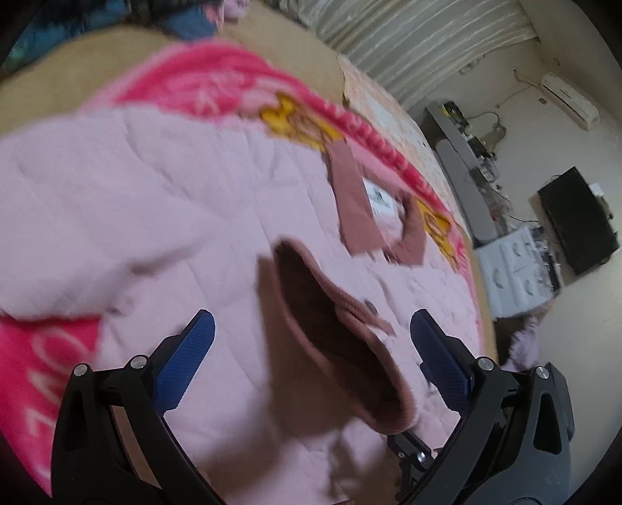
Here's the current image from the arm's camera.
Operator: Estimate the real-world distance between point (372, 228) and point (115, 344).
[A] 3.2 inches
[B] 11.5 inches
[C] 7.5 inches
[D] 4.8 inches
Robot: [B]
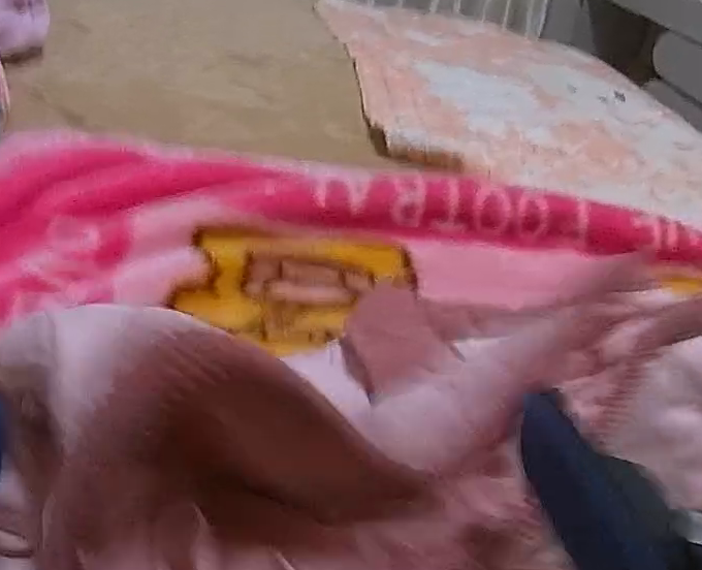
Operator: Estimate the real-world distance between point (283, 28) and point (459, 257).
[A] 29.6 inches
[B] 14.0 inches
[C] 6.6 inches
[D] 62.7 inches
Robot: [A]
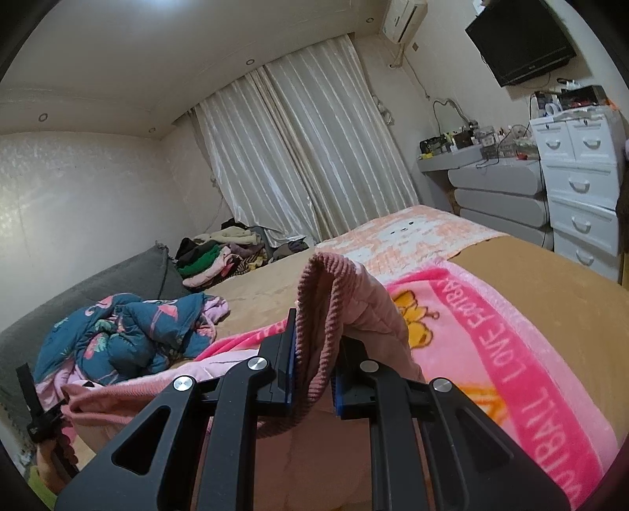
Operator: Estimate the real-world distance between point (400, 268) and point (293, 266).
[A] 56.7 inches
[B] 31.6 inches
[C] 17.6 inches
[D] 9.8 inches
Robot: [B]
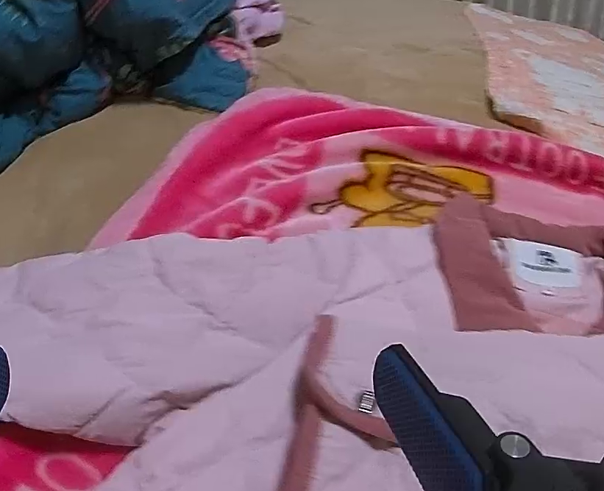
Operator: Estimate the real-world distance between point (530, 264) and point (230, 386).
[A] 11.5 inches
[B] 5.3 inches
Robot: [A]
